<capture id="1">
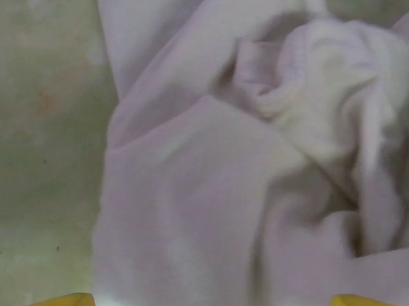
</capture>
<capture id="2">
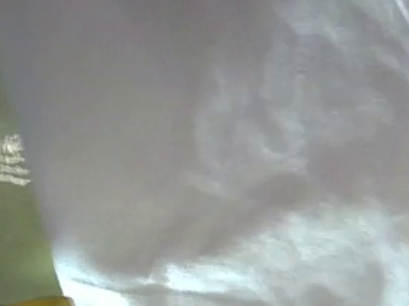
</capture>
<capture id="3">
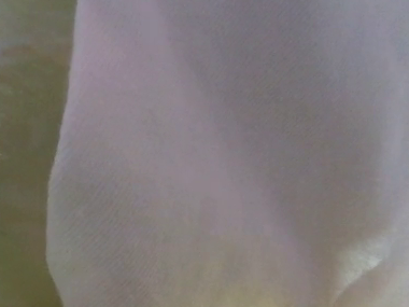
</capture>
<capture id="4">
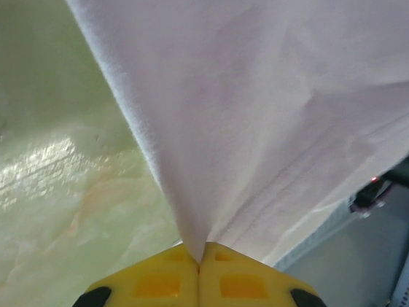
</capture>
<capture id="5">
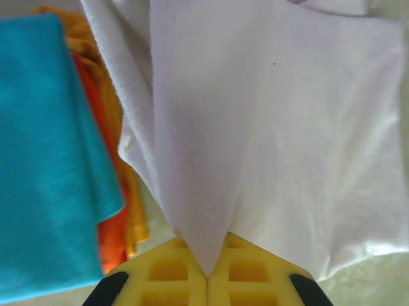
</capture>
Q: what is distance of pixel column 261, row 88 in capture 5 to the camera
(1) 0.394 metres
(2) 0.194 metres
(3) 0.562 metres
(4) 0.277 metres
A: 2
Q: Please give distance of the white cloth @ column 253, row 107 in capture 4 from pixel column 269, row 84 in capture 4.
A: 0.019 metres
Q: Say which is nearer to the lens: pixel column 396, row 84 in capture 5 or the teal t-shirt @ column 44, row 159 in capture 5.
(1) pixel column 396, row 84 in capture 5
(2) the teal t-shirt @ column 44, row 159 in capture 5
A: 2
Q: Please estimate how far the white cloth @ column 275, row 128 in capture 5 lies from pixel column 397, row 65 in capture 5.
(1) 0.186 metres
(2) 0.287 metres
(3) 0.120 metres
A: 3
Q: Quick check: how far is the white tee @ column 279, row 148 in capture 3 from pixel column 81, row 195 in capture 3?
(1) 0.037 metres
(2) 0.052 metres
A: 1
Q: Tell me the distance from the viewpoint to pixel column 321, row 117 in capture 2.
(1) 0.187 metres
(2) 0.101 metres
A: 1
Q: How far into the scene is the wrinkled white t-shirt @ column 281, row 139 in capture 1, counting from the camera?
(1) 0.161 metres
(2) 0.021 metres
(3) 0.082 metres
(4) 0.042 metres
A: 1
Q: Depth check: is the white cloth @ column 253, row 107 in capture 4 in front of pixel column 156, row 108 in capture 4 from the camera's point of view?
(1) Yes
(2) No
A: 2
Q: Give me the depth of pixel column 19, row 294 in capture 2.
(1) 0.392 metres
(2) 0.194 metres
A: 2
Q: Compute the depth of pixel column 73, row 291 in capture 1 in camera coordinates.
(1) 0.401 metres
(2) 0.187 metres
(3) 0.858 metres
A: 2
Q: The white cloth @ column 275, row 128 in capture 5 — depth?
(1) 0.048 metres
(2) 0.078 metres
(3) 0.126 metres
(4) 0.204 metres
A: 4
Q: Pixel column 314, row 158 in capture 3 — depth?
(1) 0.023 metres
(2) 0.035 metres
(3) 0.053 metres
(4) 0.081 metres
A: 4
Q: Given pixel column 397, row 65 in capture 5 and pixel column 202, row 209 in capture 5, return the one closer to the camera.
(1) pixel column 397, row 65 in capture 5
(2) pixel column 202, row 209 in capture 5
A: 2
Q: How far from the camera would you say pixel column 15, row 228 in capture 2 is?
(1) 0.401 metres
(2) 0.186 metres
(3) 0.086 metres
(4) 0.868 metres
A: 2
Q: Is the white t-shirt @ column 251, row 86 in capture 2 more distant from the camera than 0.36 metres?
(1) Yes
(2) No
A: 2
